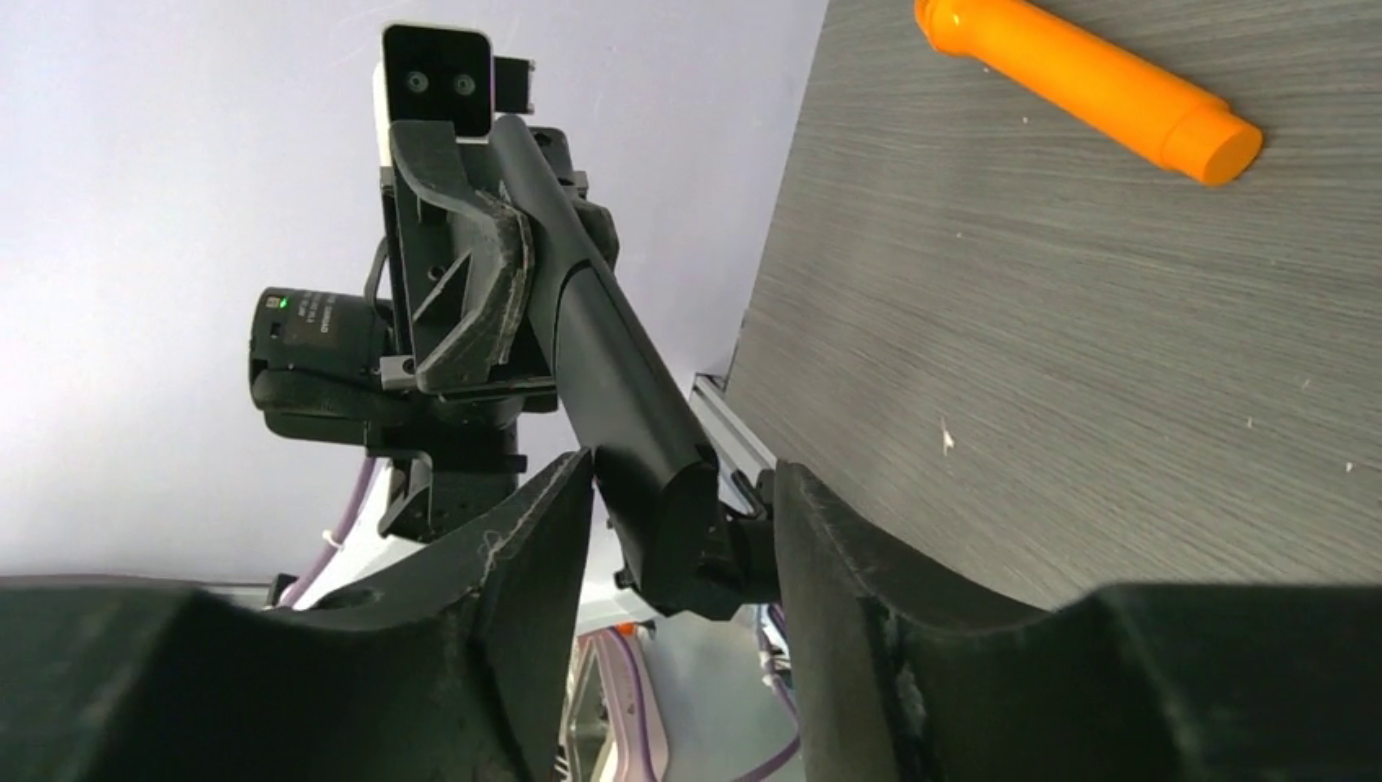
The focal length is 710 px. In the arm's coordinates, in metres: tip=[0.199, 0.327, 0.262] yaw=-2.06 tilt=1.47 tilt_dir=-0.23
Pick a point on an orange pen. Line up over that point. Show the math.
Orange pen: at (1164, 118)
Where the gripper would land: (1364, 557)
Error right in the picture ~ 0.005 m, ignoring height (the point only appears left of the landing spot because of the viewpoint)
Error up in the picture ~ 0.177 m
Picture right, in the arm's axes = (cos(yaw), sin(yaw)) = (cos(-2.06), sin(-2.06)) = (-0.470, -0.883)
Picture up, in the arm's axes = (-sin(yaw), cos(yaw)) = (0.883, -0.470)
Move = error right * picture right + error up * picture up = 0.005 * (-0.470, -0.883) + 0.177 * (0.883, -0.470) = (0.154, -0.088) m
New position = tip + move = (0.199, 0.327) + (0.154, -0.088) = (0.353, 0.239) m
Distance to move = sqrt(0.154**2 + (-0.088)**2) = 0.177 m
Already lined up (within 0.02 m)? 0.177 >= 0.02, so no
